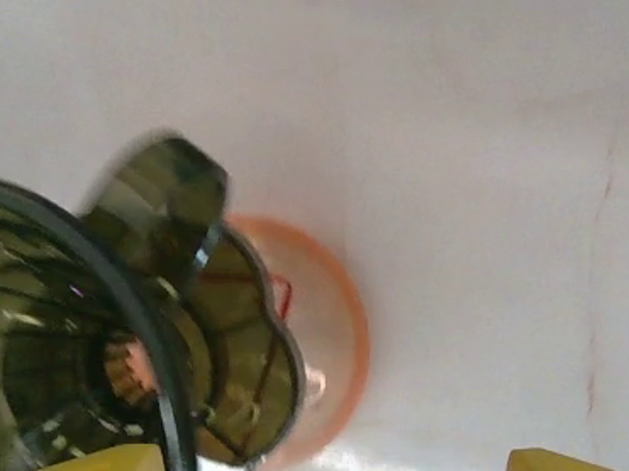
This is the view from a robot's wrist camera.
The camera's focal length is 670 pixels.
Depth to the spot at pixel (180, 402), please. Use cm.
Roughly 11.9 cm.

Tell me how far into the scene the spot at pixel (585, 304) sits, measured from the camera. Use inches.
Roughly 9.6 in.

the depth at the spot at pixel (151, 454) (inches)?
Roughly 3.4 in.

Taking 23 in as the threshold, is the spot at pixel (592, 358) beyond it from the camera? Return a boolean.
False

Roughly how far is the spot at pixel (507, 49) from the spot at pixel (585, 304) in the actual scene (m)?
Roughly 0.100 m.

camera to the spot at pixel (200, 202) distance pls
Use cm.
Roughly 14.0 cm.

